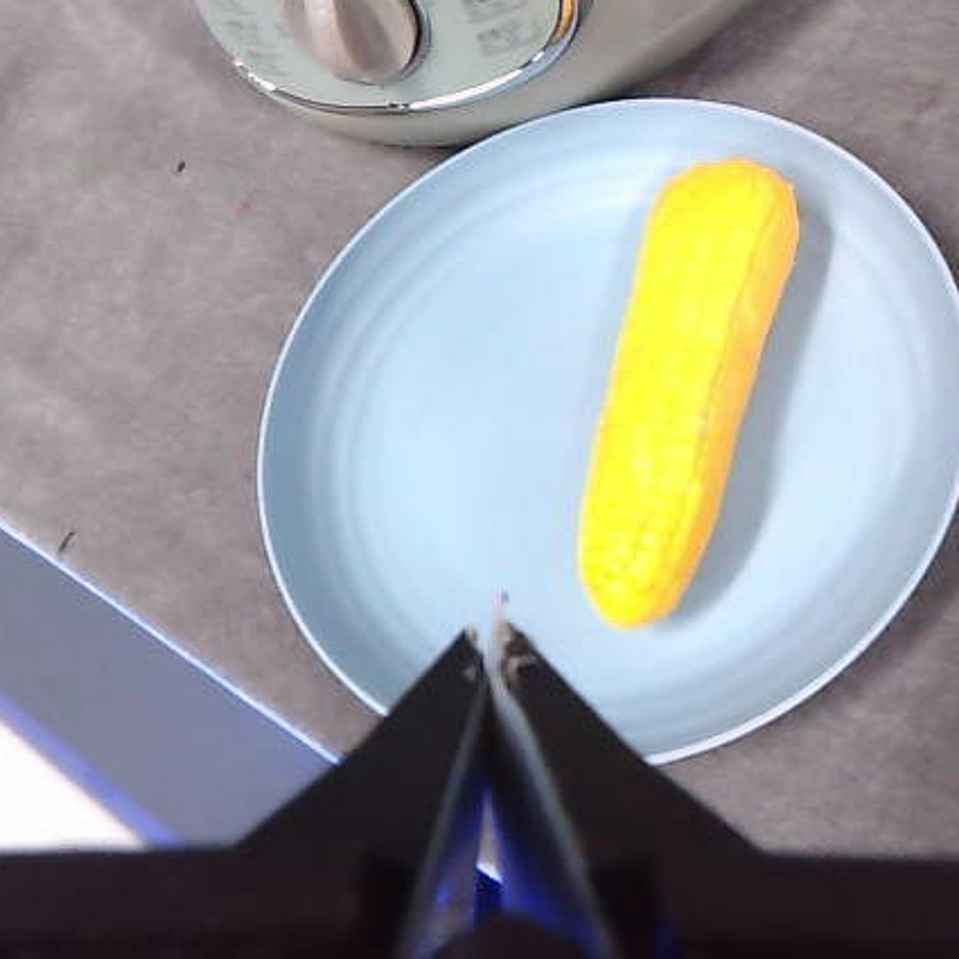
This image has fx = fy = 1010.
width of the yellow-orange corn - 37 mm
farther item, the light-blue plate vs the yellow-orange corn - the light-blue plate
the yellow-orange corn measured length - 129 mm
